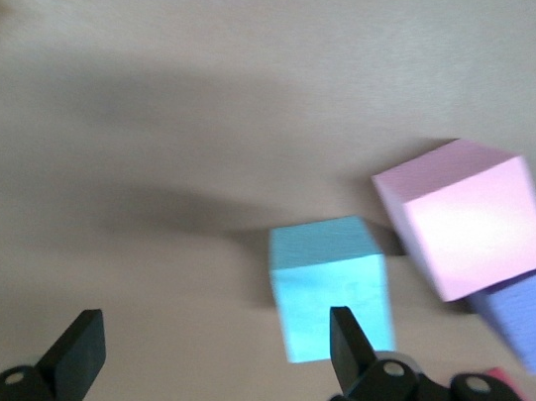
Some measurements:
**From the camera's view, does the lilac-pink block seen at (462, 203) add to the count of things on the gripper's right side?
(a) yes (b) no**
(a)

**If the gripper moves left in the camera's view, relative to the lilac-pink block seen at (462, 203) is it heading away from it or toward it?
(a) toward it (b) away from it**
(b)

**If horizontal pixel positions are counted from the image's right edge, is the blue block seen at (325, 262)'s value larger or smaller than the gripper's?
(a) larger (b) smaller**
(b)

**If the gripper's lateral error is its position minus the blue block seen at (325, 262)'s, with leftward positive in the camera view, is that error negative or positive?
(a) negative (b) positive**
(b)

